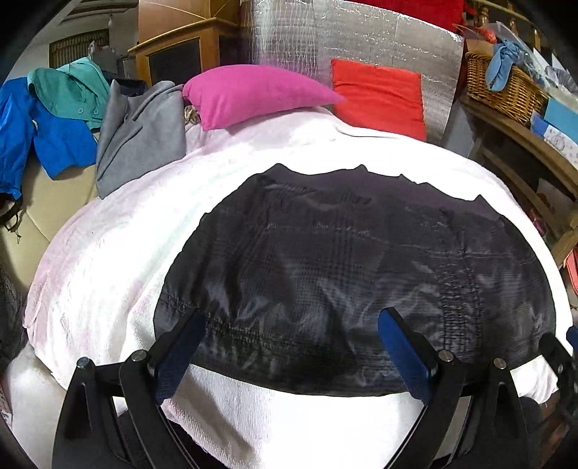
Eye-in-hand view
the white towel-like cover at pixel (x=108, y=260) depth estimate (inches): 10
the dark garment at pixel (x=347, y=260) depth estimate (inches): 7
the surface at (x=266, y=77) depth estimate (inches): 17
the surface at (x=404, y=280) depth estimate (inches): 7
the surface at (x=259, y=219) depth estimate (inches): 9
